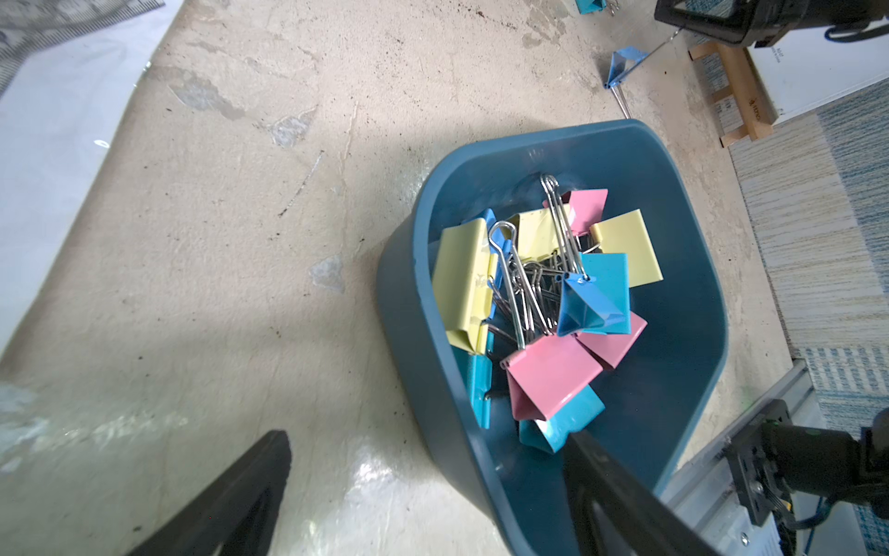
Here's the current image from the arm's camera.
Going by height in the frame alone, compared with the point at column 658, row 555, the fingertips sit higher.
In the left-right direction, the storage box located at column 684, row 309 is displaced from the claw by 0.17 m right.
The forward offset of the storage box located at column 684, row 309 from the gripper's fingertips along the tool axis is 0.12 m.
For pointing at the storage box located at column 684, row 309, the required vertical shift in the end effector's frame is down.
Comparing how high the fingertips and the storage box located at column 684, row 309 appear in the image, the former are lower.
